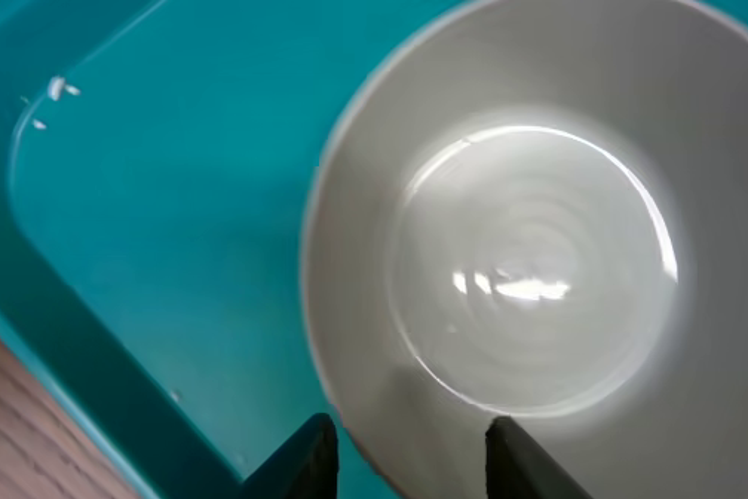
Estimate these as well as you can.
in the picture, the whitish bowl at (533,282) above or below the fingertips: above
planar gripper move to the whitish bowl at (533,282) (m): 0.033 to the right / 0.012 up
